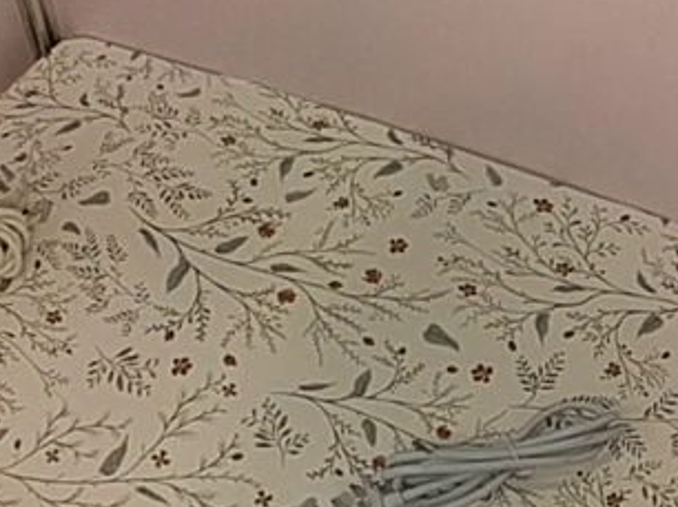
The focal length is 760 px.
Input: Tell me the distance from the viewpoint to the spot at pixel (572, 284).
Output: About 0.629 m.
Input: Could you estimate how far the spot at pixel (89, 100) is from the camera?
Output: About 0.795 m.
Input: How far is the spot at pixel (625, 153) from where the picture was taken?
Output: About 0.646 m.
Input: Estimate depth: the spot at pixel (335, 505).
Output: About 0.496 m.
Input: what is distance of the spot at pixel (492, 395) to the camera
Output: About 0.563 m.
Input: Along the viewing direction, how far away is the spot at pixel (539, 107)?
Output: About 0.654 m.
